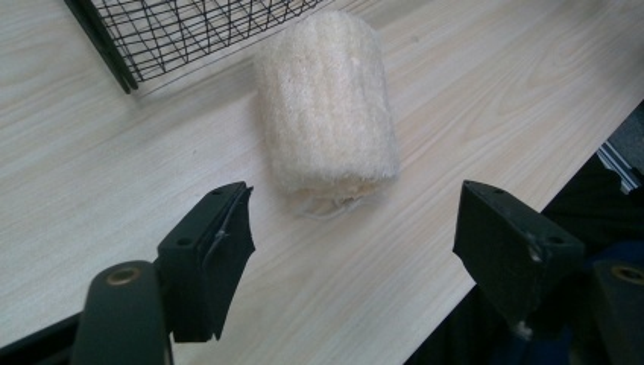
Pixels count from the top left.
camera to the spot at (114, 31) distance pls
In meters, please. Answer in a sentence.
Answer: The estimated depth of the spot at (114, 31) from the camera is 0.186 m.
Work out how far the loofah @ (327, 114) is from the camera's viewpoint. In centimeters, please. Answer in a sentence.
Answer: The range from the camera to the loofah @ (327, 114) is 13.8 cm.
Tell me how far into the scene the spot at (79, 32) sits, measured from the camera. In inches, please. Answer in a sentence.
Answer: The depth of the spot at (79, 32) is 7.1 in.
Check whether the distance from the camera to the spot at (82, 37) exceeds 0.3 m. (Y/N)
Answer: N.
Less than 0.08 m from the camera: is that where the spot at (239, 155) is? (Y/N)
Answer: N.
